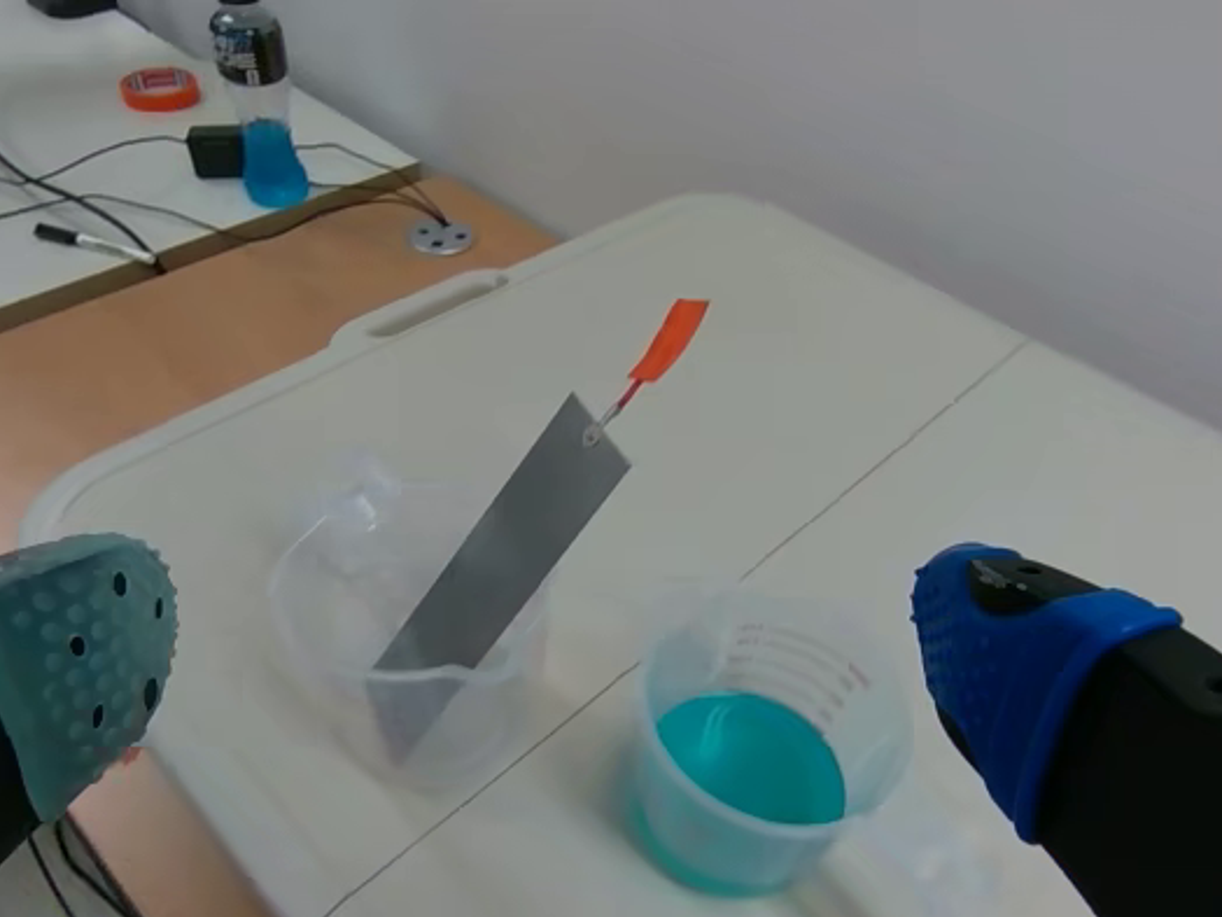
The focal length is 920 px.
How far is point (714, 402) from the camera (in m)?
0.529
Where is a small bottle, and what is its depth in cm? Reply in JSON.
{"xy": [271, 143], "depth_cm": 98.2}
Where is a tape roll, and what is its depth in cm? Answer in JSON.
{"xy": [162, 87], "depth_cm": 115.7}
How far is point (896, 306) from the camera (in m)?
0.613
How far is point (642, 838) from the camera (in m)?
0.343
